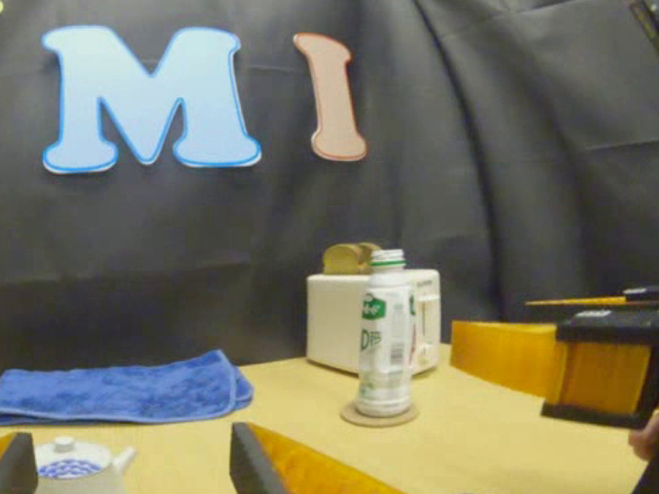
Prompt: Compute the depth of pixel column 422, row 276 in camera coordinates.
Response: About 62.5 cm.

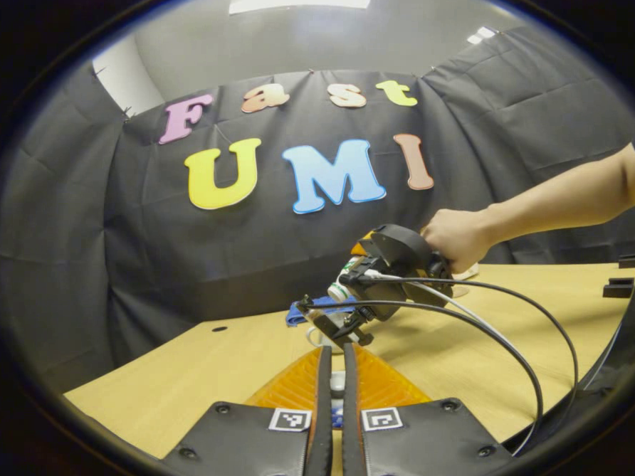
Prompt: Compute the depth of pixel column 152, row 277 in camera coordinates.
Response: About 78.2 cm.

